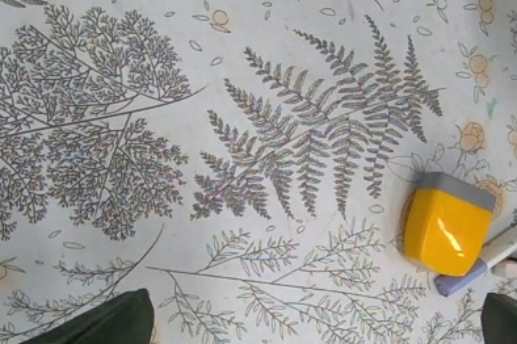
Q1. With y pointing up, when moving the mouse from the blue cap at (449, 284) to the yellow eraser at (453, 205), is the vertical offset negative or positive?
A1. positive

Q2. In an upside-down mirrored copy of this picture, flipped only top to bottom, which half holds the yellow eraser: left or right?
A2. right

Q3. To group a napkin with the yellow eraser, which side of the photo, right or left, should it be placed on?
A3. right

